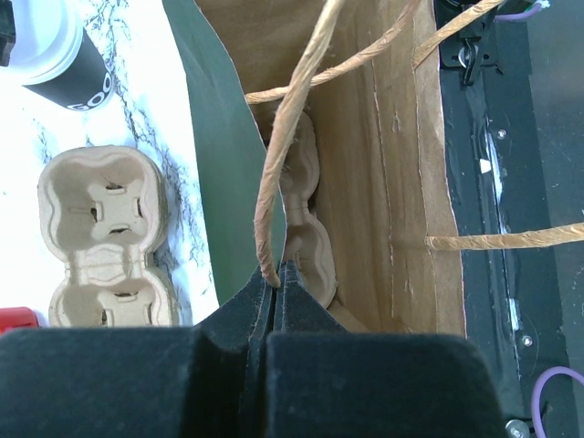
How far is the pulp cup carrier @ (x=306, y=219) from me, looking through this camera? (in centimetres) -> roughly 39.3 centimetres
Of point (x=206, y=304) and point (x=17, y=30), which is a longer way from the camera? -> point (x=206, y=304)
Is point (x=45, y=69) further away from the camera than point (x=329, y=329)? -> yes
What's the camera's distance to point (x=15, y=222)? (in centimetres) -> roughly 36.8 centimetres
